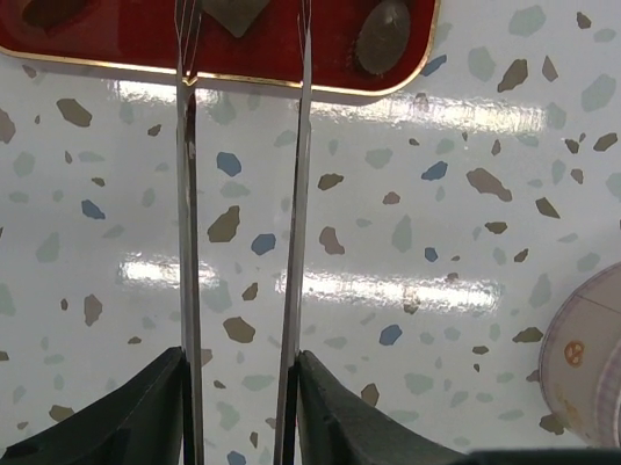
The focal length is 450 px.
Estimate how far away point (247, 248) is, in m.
0.276
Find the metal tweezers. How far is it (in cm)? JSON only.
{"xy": [189, 40], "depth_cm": 24.4}
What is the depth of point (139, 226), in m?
0.273
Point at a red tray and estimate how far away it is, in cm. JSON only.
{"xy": [116, 34], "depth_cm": 24.4}
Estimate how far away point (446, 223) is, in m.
0.271
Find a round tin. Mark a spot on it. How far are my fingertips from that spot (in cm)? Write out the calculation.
Where the fingertips would meet: at (240, 356), depth ≈ 14.8 cm
Round tin: at (584, 360), depth ≈ 25.4 cm
Forward = object depth - fingertip depth = 25.4 - 14.8 = 10.6 cm
Right of the fingertips ≈ 18.9 cm
Down from the fingertips ≈ 2.0 cm
Straight-line distance = sqrt(forward^2 + right^2 + down^2) = sqrt(10.6^2 + 18.9^2 + 2.0^2) = 21.8 cm
